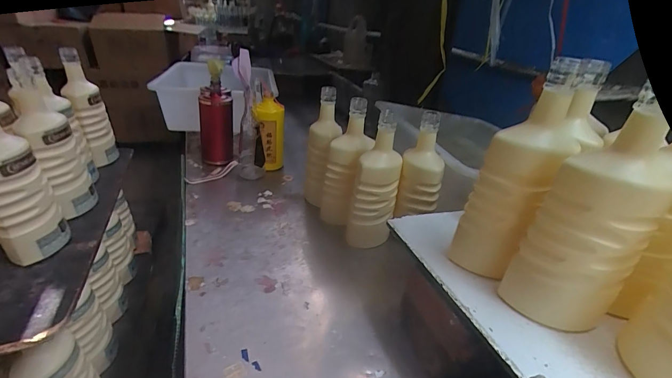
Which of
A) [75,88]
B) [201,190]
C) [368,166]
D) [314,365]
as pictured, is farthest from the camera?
[201,190]

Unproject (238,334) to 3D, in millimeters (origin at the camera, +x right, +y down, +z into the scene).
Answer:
(-133, 197, 456)

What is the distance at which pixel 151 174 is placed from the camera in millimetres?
1599

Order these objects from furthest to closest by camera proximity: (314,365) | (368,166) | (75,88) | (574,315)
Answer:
(75,88), (368,166), (314,365), (574,315)

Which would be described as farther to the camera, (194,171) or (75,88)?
(194,171)

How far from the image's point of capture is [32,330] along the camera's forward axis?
0.409m

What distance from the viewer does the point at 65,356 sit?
1.612 feet

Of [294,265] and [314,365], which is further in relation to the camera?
[294,265]

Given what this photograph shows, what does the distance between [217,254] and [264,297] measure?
0.130m

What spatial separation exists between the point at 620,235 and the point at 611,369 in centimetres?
13.4

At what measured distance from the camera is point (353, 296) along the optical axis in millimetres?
542

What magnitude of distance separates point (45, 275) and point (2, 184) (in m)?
0.140

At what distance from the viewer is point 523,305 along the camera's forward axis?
368 mm

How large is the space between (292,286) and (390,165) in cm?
26.1

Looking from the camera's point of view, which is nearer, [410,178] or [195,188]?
[410,178]

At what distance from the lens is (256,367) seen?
0.415 metres

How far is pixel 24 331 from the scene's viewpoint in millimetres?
405

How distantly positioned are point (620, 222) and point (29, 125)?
2.425 ft

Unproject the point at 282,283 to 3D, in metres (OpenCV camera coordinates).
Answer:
(-0.086, 0.153, 0.546)

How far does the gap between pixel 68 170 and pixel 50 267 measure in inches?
6.40

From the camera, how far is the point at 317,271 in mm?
581

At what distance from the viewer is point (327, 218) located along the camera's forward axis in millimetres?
718

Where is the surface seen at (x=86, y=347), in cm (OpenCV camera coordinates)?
(-42.5, 26.9, 57.2)
